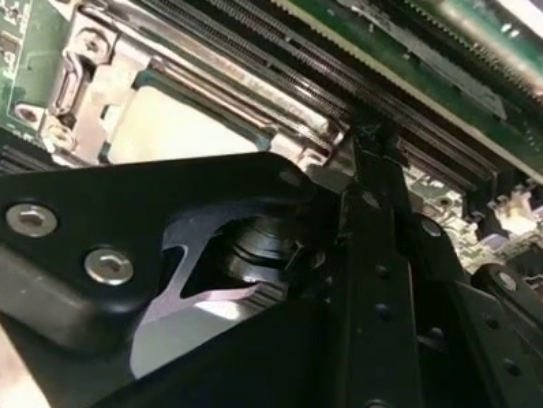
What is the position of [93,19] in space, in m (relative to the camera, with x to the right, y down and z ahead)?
(-0.045, -0.047, 0.142)

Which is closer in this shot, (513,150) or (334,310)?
(334,310)

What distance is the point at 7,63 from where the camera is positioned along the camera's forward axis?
0.17m

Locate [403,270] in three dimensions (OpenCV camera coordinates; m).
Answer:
(0.023, 0.012, 0.094)

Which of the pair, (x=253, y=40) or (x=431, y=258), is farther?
(x=253, y=40)

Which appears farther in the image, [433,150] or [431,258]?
[433,150]

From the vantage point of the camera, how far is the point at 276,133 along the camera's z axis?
0.519 feet

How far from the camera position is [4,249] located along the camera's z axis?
0.230 ft

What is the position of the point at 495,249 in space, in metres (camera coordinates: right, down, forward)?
(0.079, 0.016, 0.183)

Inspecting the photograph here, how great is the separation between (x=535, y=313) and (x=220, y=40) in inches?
3.92

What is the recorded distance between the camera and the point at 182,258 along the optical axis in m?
0.10

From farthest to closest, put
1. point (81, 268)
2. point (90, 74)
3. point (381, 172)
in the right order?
point (90, 74)
point (381, 172)
point (81, 268)

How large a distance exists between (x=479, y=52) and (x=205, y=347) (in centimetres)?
9.8

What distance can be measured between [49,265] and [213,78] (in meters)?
0.09

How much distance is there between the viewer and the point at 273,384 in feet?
0.23

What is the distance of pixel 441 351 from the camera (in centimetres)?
8.8

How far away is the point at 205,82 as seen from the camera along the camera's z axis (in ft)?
0.50

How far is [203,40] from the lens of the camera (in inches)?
5.62

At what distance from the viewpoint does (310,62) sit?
0.14 metres

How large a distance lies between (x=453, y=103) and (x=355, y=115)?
0.153 ft

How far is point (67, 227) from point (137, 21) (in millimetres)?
83

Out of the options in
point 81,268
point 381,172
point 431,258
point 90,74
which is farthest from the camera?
point 90,74
